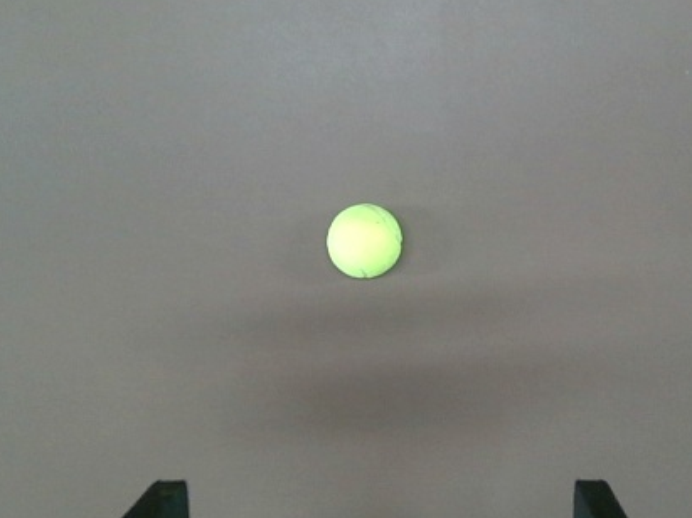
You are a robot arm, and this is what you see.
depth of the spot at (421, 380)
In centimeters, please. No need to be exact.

The spot at (421, 380) lies at roughly 64cm from the camera.

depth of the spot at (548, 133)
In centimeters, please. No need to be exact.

The spot at (548, 133) lies at roughly 58cm from the camera.

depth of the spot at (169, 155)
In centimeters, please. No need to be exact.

The spot at (169, 155) lies at roughly 62cm from the camera.

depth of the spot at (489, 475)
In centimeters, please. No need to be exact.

The spot at (489, 475) lies at roughly 65cm from the camera.

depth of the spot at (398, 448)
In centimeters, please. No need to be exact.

The spot at (398, 448) lies at roughly 65cm from the camera.

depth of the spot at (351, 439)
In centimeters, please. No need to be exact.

The spot at (351, 439) lies at roughly 65cm from the camera.

